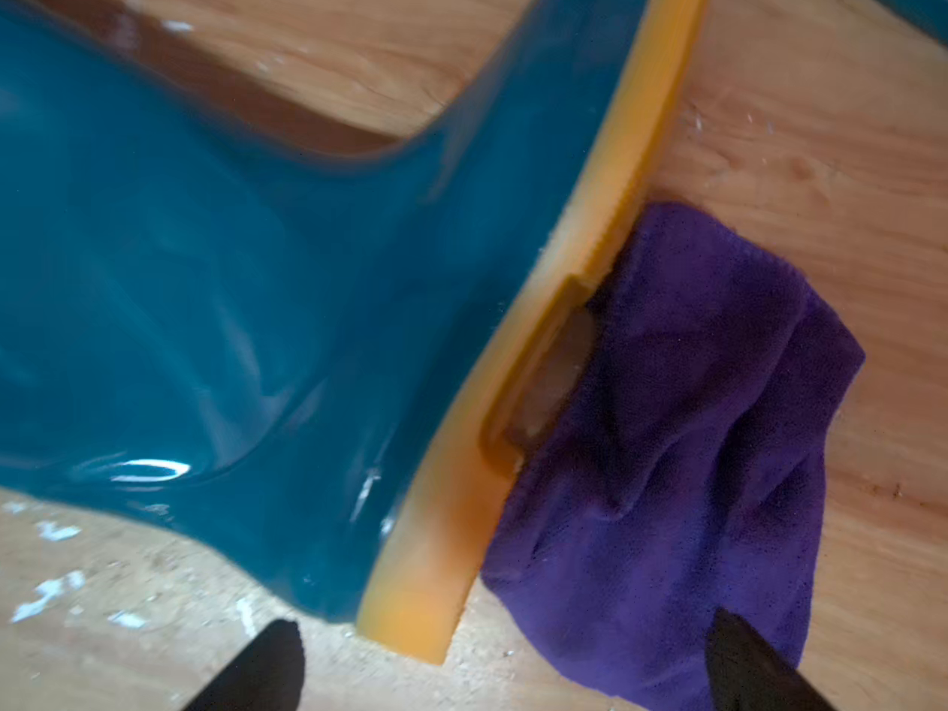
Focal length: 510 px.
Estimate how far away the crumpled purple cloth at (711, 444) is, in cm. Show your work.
True span ≈ 16.8 cm
Endpoints: (606, 695), (788, 263)
Apparent span = √((788 − 606)² + (695 − 263)²) = 469 px
Distance from the camera = focal length × true span ÷ apparent span = 510 × 16.8 ÷ 469 = 18.3 cm
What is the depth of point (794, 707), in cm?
7.0
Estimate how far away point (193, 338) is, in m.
0.153
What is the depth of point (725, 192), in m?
0.211
